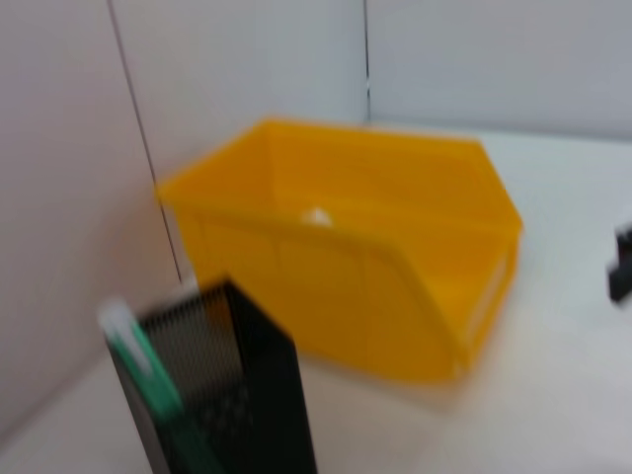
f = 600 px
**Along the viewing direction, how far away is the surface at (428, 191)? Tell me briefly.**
43.7cm from the camera.

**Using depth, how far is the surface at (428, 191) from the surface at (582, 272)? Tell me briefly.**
About 14.4cm, straight-line.

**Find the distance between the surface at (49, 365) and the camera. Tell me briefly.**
40.4cm or so.

